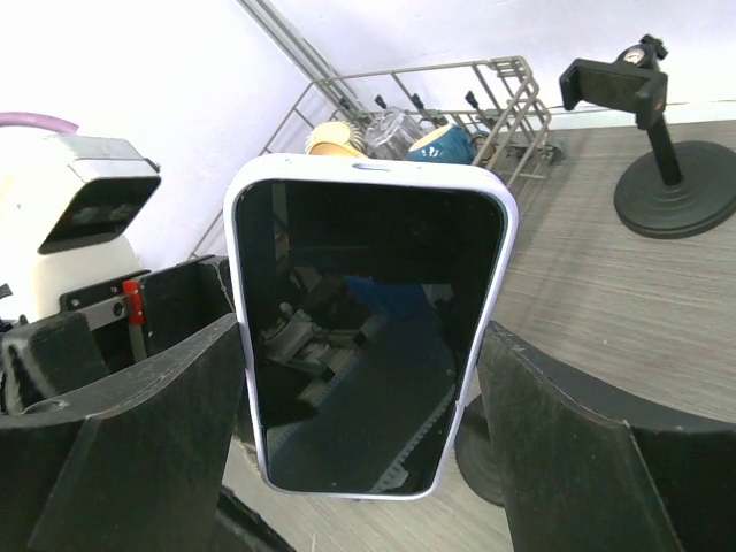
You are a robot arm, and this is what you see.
Tell me how far into the scene the surface at (633, 421) sits, measured from the camera. [centimeters] -> about 6.6 cm
Measure how far the surface at (27, 376) and the surface at (30, 43) are from each other. [centimeters] -> about 61.7 cm
How do the surface at (140, 294) and the surface at (27, 376) compare, which is closer to the camera? -> the surface at (27, 376)
